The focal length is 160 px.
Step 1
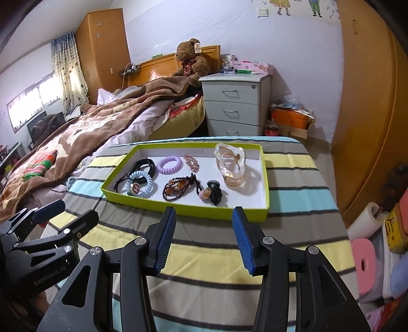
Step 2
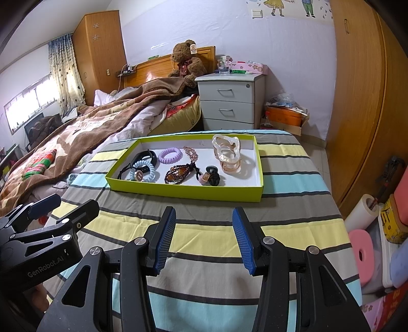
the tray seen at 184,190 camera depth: 229 mm
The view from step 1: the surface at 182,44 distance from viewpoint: 938 mm
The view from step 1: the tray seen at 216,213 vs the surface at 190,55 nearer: The tray seen at 216,213
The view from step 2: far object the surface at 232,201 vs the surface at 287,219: The surface at 232,201
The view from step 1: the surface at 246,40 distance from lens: 938 mm
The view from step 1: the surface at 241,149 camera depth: 255 mm
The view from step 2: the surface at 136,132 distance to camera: 687 mm
